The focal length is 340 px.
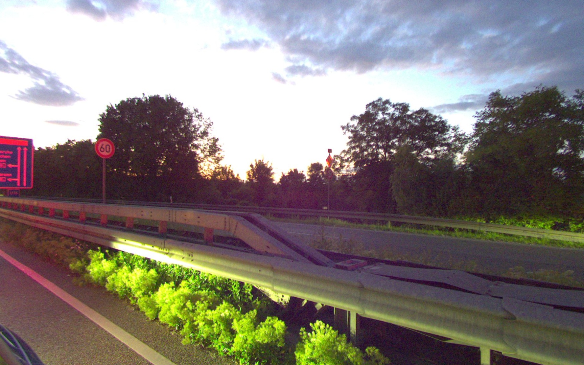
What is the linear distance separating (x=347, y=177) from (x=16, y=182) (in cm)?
2709

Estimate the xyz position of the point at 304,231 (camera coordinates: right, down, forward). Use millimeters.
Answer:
(527, 2050, 14534)

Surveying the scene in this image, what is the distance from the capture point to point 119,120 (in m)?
38.2

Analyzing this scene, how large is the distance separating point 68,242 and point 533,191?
1810 centimetres

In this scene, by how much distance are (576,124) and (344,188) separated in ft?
73.3

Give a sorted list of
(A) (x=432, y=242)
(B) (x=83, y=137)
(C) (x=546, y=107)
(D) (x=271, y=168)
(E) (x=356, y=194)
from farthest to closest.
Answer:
1. (B) (x=83, y=137)
2. (D) (x=271, y=168)
3. (E) (x=356, y=194)
4. (C) (x=546, y=107)
5. (A) (x=432, y=242)

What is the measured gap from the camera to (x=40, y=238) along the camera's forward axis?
8.35 meters

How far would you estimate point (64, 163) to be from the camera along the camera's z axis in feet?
170

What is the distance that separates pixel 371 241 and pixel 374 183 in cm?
2128

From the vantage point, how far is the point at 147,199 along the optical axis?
127ft

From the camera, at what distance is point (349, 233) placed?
1410 cm

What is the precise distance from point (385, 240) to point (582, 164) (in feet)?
29.6

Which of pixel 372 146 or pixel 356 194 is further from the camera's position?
pixel 356 194

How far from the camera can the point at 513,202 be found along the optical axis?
15329 mm

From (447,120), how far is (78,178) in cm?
4941

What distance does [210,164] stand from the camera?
36.2m

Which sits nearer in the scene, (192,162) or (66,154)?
(192,162)

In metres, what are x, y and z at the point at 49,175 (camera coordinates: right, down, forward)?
(-41.89, -1.21, 57.98)

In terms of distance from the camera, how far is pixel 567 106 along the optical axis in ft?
45.0

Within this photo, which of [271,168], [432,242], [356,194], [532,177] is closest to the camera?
[432,242]

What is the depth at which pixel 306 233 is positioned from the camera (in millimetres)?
13408

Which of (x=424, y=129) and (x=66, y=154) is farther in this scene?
(x=66, y=154)

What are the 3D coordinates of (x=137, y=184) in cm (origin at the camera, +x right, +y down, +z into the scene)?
(-1740, 23, 3792)
